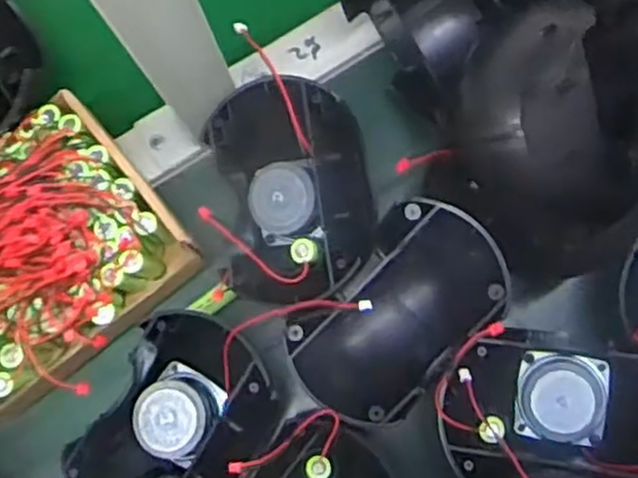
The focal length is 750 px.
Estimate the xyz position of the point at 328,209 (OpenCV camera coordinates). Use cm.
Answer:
(0.6, -1.8, 43.9)

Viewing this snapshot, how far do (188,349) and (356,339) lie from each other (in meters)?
0.104

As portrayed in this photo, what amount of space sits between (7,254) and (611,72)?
401 mm

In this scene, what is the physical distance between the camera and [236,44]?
24.77 inches

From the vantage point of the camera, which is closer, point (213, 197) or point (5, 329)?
point (5, 329)

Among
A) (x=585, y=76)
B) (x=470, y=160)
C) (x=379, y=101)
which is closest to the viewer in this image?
(x=585, y=76)

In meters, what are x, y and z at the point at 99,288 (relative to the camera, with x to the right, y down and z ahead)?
(-0.129, 0.029, 0.447)

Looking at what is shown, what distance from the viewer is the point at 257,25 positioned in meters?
0.625

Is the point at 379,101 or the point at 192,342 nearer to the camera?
the point at 192,342

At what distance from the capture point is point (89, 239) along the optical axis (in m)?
0.451

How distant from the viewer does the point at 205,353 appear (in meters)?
0.463

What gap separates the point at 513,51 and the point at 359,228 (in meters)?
0.135

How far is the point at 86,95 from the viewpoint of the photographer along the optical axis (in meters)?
0.532

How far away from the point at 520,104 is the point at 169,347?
254 millimetres

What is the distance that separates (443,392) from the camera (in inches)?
16.71

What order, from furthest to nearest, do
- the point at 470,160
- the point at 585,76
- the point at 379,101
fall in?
the point at 379,101 → the point at 470,160 → the point at 585,76

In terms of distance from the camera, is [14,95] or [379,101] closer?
[14,95]

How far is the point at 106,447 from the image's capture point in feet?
1.500

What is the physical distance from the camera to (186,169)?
0.520 m

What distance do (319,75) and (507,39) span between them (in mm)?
149

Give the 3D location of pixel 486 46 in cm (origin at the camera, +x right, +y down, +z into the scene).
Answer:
(9.7, -11.2, 42.9)

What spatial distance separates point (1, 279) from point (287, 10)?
0.316 metres

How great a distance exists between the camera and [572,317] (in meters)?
0.483
